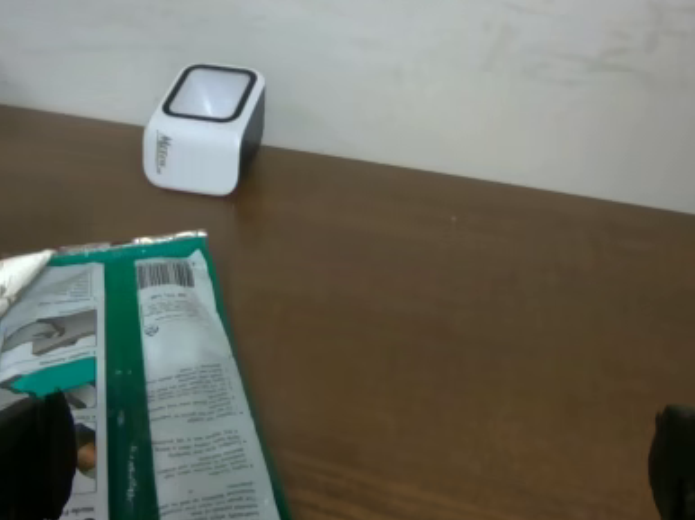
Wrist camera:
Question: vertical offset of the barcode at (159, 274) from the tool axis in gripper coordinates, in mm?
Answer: down: 127 mm

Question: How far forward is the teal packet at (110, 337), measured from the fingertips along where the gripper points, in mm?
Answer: 208 mm

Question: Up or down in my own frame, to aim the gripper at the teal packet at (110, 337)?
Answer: down

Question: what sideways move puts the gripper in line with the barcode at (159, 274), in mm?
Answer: left: 131 mm

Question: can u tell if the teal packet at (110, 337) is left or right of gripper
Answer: left

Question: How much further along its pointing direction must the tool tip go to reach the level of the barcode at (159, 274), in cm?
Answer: 27.5 cm

